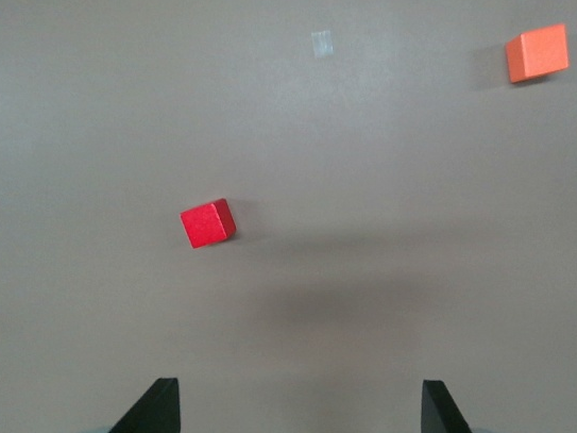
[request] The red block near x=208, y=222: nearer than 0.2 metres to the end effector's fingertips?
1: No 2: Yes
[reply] 1: No
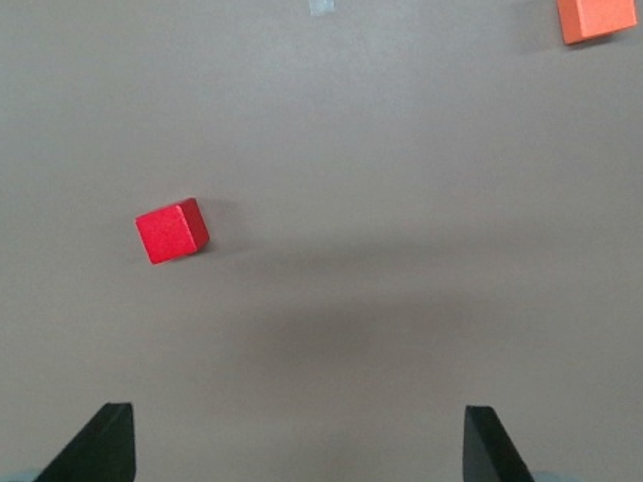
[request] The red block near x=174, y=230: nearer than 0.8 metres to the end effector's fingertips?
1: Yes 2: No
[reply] 1: Yes
